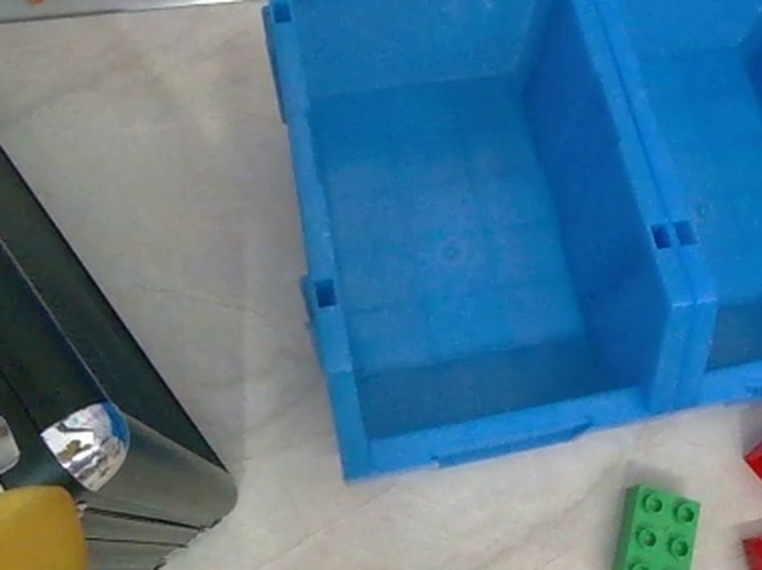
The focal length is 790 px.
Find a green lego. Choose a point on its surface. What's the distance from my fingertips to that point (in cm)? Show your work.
Where the fingertips would meet: pixel (473, 527), depth ≈ 9.3 cm
Green lego: pixel (659, 543), depth ≈ 37.5 cm
Ahead = object depth - fingertip depth = 37.5 - 9.3 = 28.2 cm
Right of the fingertips ≈ 9.1 cm
Down from the fingertips ≈ 11.5 cm
Straight-line distance = √(ahead² + right² + down²) = √(28.2² + 9.1² + 11.5²) = 31.8 cm
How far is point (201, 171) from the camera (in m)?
0.442
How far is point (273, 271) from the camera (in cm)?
42.4
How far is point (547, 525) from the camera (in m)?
0.390
